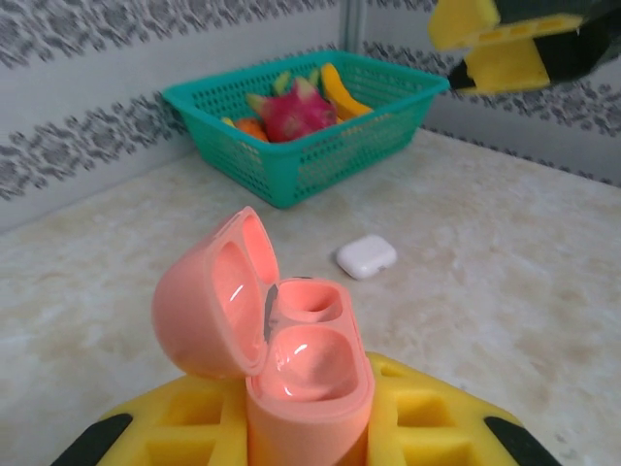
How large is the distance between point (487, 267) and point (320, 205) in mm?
208

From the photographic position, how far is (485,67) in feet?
0.87

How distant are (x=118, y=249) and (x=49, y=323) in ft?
0.35

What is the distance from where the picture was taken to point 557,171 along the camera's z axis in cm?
56.3

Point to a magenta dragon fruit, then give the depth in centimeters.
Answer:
(292, 111), 50.7 centimeters

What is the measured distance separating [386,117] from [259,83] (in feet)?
0.78

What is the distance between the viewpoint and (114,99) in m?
0.48

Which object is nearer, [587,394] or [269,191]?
[587,394]

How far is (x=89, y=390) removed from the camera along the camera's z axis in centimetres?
29.4

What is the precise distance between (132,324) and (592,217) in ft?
1.78

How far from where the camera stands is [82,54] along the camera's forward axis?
43.8cm

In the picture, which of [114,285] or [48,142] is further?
[48,142]

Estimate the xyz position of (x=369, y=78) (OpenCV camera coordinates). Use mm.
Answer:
(111, -270, 650)

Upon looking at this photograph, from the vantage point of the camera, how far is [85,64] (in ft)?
1.46

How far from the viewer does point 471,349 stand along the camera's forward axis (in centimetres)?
32.3

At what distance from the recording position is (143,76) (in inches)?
19.74

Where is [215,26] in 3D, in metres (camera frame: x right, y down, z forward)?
(-0.128, -0.305, 0.552)

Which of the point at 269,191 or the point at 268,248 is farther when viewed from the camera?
the point at 269,191
